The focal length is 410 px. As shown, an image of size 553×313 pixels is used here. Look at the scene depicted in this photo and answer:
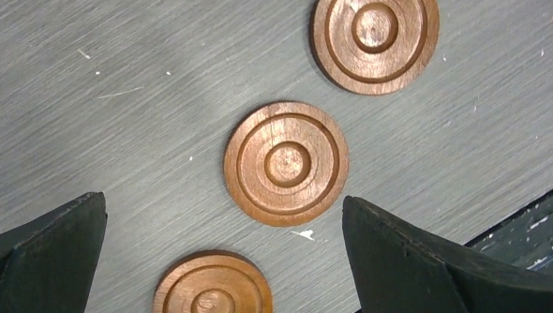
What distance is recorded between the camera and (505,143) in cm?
40.7

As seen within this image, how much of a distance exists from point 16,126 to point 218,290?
0.221 m

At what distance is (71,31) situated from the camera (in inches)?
11.68

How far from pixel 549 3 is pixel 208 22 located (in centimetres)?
30.5

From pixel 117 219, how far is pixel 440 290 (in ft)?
0.995

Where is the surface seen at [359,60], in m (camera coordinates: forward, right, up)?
(0.348, 0.068, 0.080)

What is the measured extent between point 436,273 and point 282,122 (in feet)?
0.863

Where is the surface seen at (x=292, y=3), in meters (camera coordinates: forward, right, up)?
(0.333, 0.012, 0.125)

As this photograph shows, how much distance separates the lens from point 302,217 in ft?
1.196

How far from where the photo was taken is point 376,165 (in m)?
0.381

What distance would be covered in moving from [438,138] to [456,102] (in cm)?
3.6

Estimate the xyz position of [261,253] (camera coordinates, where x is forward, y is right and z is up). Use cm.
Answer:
(37.3, -1.5, -8.9)

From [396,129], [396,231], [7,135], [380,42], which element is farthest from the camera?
[396,129]

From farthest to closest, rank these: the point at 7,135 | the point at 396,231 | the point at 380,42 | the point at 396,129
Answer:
1. the point at 396,129
2. the point at 380,42
3. the point at 7,135
4. the point at 396,231

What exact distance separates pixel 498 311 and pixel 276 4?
0.303m

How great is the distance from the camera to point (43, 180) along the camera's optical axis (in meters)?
0.314

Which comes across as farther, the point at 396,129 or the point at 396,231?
the point at 396,129

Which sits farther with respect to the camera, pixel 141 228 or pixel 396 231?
pixel 141 228

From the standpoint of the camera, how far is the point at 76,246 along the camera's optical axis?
0.377ft

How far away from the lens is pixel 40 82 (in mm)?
299

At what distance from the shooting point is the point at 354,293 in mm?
404

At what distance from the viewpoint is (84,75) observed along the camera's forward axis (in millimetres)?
306

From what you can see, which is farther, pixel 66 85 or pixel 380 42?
pixel 380 42
